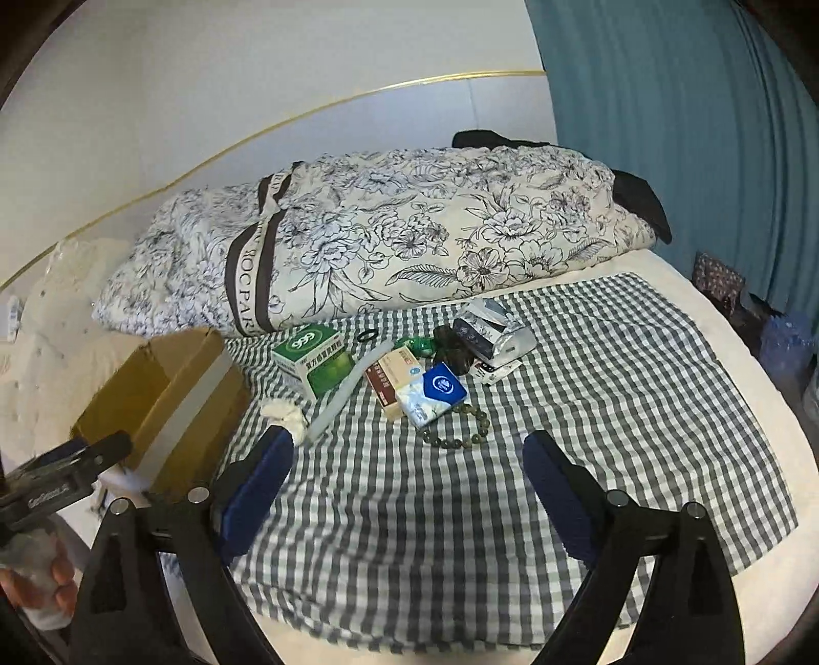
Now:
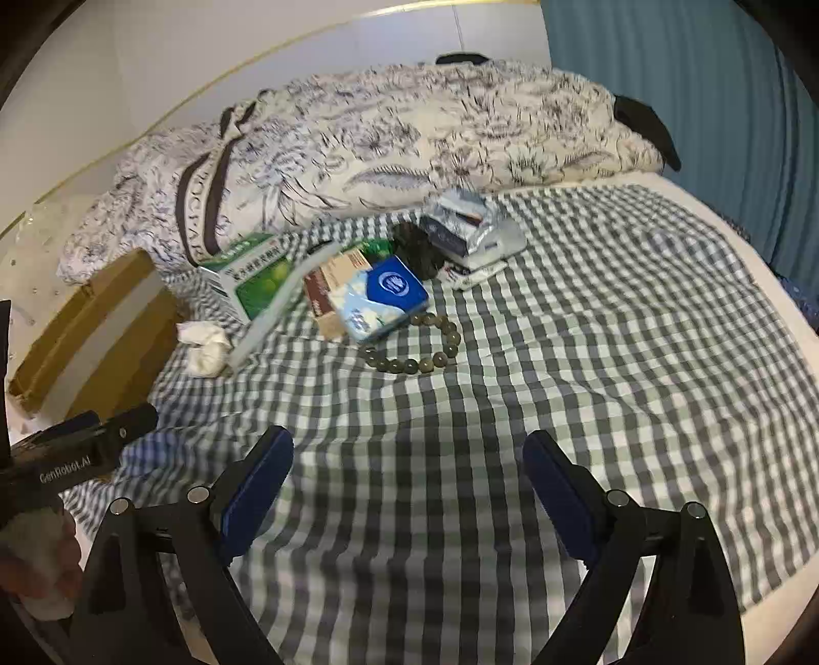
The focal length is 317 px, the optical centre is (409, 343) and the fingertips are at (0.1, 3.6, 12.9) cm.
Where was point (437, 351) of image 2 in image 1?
[474, 433]
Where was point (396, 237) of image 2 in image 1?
[437, 339]
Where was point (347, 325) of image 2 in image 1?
[411, 415]
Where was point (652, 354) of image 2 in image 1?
[622, 429]
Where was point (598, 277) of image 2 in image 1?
[589, 370]
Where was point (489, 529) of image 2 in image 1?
[512, 543]
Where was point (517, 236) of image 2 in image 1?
[530, 340]
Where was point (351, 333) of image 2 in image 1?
[413, 420]
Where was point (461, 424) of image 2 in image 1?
[493, 482]
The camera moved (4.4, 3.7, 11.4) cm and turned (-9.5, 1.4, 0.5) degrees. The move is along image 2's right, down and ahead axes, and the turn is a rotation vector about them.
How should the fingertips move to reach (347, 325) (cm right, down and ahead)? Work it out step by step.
Same point in image 1: (411, 415)
Lens distortion: small
Without the rotation = (411, 415) rotated by (9.5, -1.4, -0.5) degrees = (404, 361)
Shift in x = 404 - 347 = 57 px
Pixels from centre = 404 - 409 = -5 px
Depth = (focal length * move right - pixels from centre * move ahead) / shift = (317 * 4.4 - (-5) * 11.4) / 57 = (1394.8 - (-57)) / 57 = 1451.8 / 57 = 25.5 cm
Right of the camera = (x - centre x) * depth / focal length = (347 - 409) * 25.5 / 317 = -5.0 cm
Down from the camera = (y - centre y) * depth / focal length = (325 - 343) * 25.5 / 317 = -1.4 cm
Offset = (right, down, depth) - fingertips = (-5.0, -1.4, 25.5) - (0.1, 3.6, 12.9) = (-5.1, -5.0, 12.6) cm
Between the fingers? no
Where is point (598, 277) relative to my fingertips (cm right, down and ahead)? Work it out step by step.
Same point in image 1: (589, 370)
Lens distortion: too large to triangulate
Estimated depth: about 27.5 cm
Right of the camera: about 19.1 cm
Down from the camera: about -6.7 cm
Offset = (right, down, depth) - fingertips = (19.1, -6.7, 27.5) - (0.1, 3.6, 12.9) = (19.0, -10.3, 14.6) cm
Between the fingers? no
